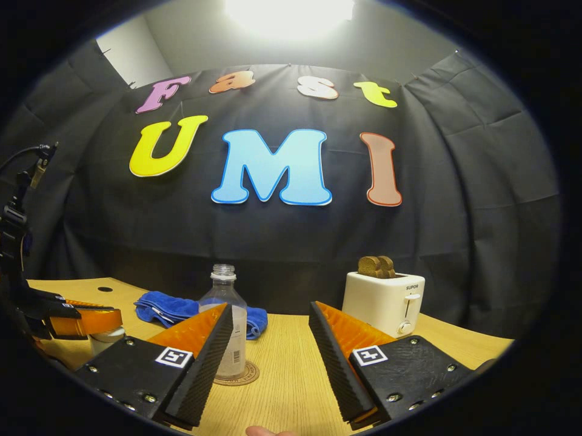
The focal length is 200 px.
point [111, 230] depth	536 millimetres.
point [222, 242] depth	536 millimetres.
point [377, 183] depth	585 millimetres.
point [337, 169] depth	591 millimetres.
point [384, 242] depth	545 millimetres.
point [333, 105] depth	673 millimetres.
